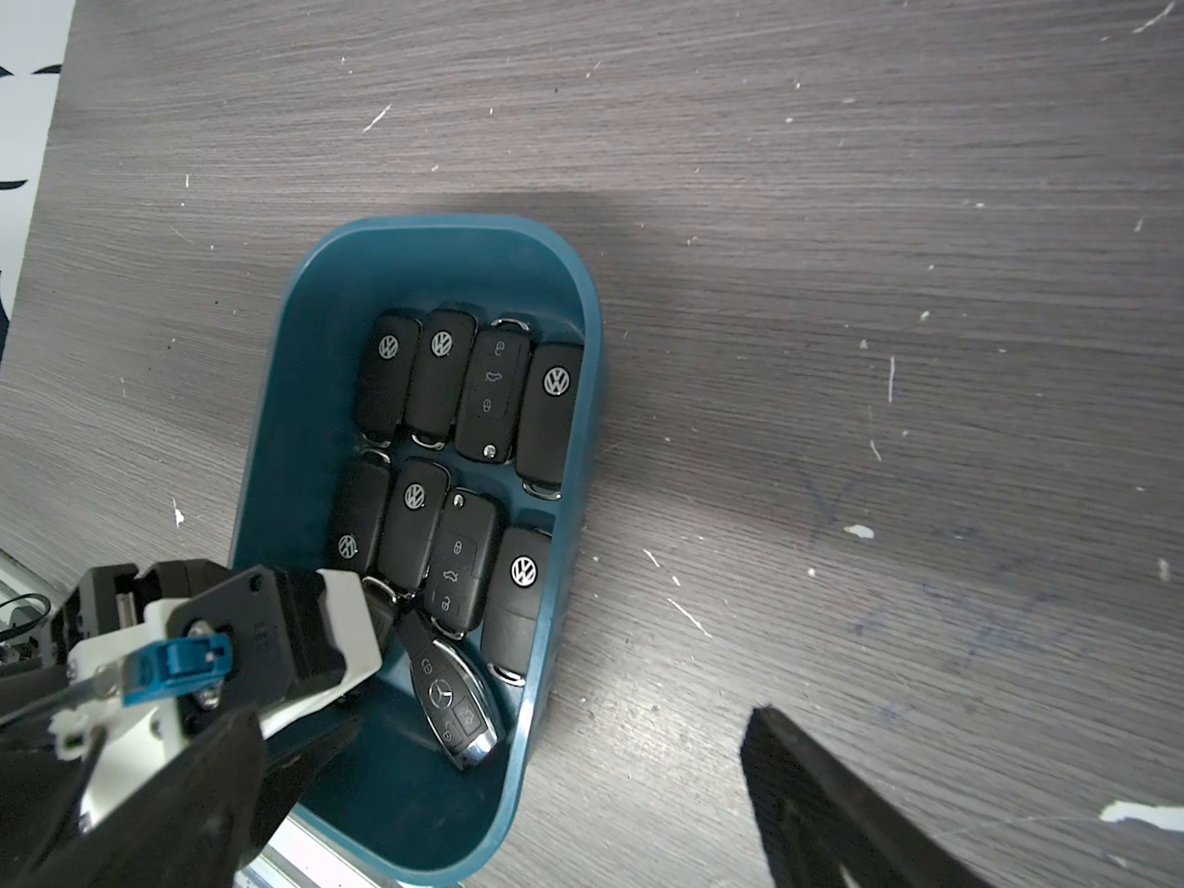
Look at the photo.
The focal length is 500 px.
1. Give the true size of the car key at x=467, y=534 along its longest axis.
~6.7 centimetres
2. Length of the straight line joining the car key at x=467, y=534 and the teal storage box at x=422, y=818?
~11.2 centimetres
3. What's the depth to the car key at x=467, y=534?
~24.6 centimetres
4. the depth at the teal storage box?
~20.7 centimetres
